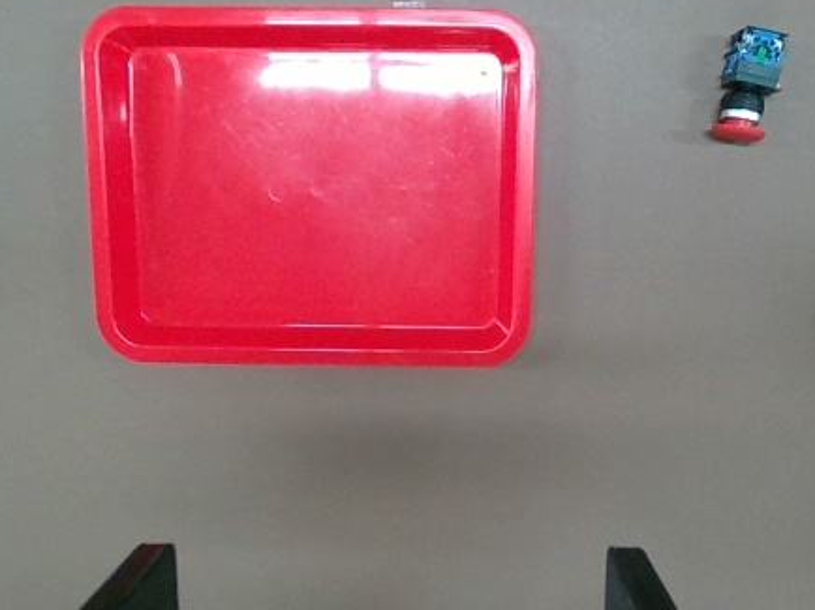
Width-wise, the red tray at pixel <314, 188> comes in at 32.9 centimetres.
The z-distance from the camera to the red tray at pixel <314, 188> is 56.3 centimetres.
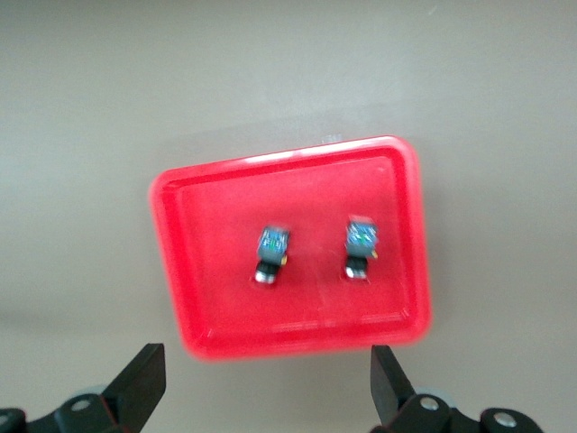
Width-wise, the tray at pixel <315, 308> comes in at 33.0 centimetres.
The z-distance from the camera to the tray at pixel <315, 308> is 47.5 centimetres.
